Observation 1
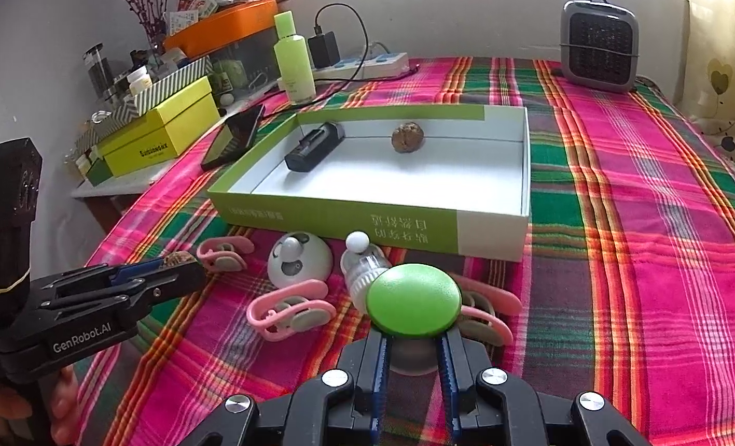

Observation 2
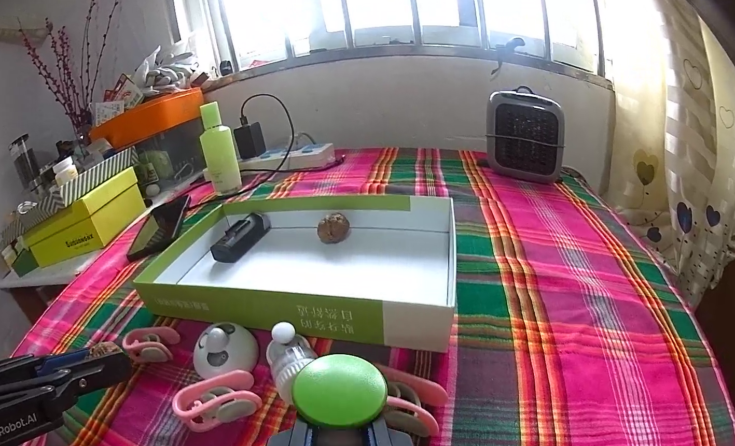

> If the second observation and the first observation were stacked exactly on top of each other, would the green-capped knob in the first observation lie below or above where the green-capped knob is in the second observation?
above
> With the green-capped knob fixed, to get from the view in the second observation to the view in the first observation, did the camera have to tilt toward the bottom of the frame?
yes
